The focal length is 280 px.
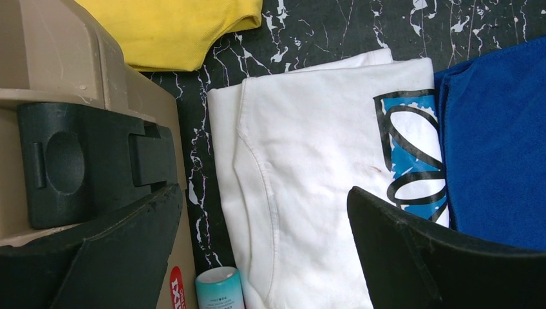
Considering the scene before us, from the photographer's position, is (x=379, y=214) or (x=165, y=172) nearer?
(x=379, y=214)

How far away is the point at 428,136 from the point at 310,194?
12.4 cm

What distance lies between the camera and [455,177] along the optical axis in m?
0.27

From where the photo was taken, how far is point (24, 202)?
0.11 m

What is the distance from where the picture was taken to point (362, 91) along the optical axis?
274 mm

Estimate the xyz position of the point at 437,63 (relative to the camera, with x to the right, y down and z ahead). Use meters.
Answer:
(0.177, -0.098, 0.288)

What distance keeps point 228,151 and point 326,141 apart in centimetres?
10.1

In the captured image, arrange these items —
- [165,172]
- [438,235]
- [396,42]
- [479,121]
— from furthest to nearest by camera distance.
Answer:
1. [396,42]
2. [479,121]
3. [165,172]
4. [438,235]

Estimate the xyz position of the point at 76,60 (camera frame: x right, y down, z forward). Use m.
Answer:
(-0.089, -0.045, 0.127)

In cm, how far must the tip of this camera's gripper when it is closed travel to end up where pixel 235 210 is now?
14.7

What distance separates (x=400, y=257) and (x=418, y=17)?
0.958 feet

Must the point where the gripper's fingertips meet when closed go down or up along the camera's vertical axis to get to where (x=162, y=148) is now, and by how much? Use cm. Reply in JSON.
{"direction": "up", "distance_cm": 2.4}

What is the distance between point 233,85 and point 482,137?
0.25m

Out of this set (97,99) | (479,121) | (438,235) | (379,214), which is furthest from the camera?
(479,121)

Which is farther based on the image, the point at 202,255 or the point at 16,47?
the point at 202,255

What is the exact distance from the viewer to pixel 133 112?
158 millimetres

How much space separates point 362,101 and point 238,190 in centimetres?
15.4

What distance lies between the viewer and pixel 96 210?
12.1 centimetres

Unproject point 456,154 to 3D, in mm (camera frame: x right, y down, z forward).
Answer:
(183, -3, 267)

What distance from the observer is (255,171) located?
0.28 m

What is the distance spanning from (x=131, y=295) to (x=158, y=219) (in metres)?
0.03

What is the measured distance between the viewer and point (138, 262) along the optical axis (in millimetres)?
100

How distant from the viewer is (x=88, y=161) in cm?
11.9

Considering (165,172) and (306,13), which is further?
(306,13)

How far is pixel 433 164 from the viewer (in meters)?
0.26

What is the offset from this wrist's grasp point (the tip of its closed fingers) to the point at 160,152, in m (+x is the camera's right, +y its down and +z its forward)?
(-0.069, -0.021, 0.034)

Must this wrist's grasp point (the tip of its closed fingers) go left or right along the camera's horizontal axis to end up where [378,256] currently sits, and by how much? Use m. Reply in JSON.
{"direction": "right", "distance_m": 0.045}
